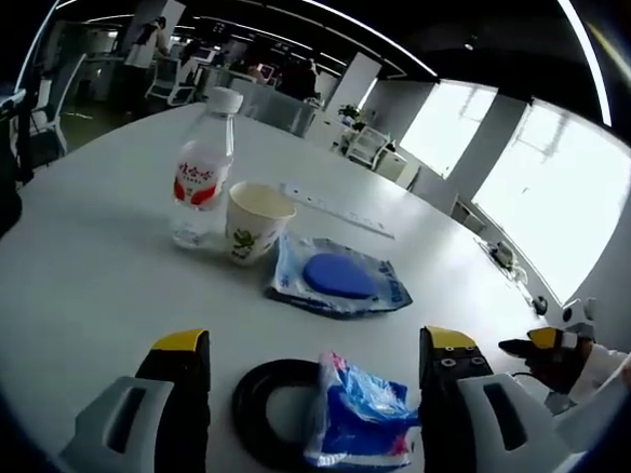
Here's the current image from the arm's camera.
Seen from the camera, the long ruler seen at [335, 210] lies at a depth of 50 centimeters.
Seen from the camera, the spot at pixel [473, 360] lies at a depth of 6 centimeters.
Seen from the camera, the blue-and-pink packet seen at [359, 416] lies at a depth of 13 centimeters.
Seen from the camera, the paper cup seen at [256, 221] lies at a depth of 22 centimeters.
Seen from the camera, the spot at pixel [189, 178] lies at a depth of 18 centimeters.
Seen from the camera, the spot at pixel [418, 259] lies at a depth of 52 centimeters.
